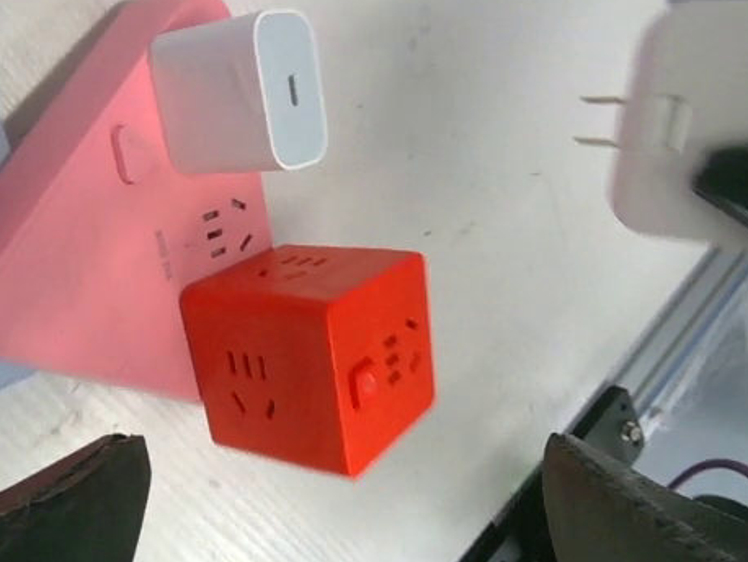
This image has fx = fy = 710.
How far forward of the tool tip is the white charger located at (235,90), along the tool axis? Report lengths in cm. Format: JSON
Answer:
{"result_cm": 10.3}
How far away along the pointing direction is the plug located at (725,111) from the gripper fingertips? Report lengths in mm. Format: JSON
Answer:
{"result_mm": 96}
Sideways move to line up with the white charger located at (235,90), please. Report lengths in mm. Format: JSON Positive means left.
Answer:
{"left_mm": 29}
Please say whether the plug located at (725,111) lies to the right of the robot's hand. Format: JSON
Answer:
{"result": true}
